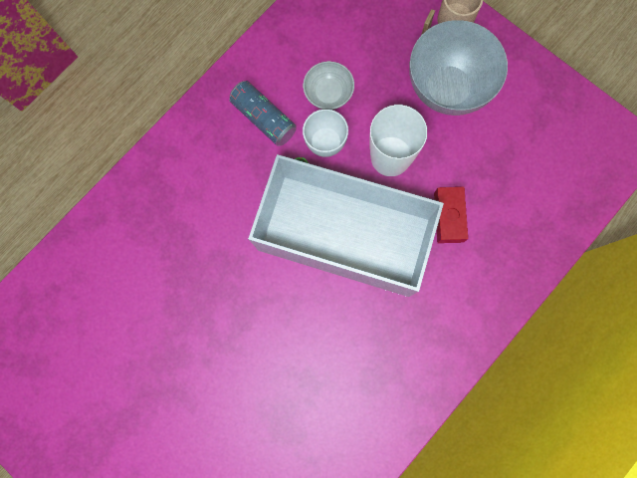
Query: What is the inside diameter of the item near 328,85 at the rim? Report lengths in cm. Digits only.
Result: 9.3
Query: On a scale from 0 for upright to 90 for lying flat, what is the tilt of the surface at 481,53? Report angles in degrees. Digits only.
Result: 30
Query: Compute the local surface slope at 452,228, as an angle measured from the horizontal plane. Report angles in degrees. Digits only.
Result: 0
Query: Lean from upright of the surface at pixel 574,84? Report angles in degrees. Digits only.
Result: 90
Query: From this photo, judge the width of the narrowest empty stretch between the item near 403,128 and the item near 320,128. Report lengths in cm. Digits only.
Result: 4.2
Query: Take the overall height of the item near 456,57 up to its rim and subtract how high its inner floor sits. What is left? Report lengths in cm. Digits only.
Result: 8.4
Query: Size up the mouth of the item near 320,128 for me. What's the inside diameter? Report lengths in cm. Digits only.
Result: 7.7
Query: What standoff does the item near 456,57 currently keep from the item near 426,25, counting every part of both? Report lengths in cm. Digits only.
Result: 3.1
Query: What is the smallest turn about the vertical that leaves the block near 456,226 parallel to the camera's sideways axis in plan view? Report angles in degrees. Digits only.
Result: 89
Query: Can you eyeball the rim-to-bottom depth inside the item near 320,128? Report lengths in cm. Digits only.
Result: 5.7
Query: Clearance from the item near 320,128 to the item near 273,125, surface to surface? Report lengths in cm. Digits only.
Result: 2.0
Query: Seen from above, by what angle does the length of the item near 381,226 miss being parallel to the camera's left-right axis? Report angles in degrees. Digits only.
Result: 17
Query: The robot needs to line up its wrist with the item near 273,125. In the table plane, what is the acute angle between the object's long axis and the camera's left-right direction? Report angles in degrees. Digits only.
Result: 44
